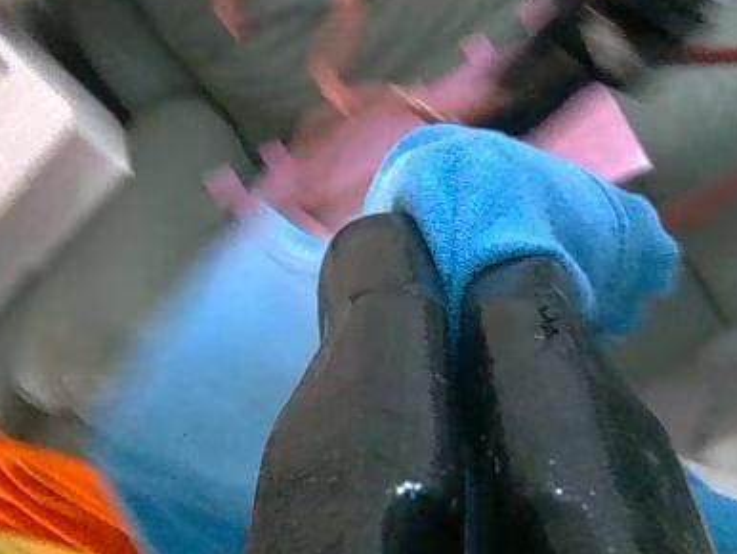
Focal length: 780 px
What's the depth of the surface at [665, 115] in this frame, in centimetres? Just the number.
72.2

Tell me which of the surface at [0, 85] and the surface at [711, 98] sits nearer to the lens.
surface at [711, 98]

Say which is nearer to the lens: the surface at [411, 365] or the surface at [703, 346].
surface at [411, 365]

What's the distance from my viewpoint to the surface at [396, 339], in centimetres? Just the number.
6.7

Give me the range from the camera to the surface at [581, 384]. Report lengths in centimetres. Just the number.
6.4

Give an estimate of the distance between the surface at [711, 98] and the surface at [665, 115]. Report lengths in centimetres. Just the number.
4.4

